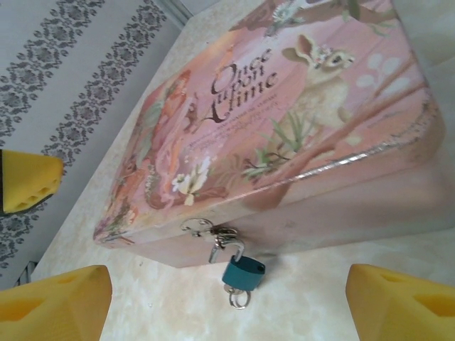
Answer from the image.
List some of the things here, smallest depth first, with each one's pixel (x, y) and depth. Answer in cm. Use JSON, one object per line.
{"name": "pink storybook box", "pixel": [308, 124], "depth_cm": 12.3}
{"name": "teal padlock", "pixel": [245, 273], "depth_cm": 18.2}
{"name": "silver key ring", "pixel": [233, 298], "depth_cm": 21.2}

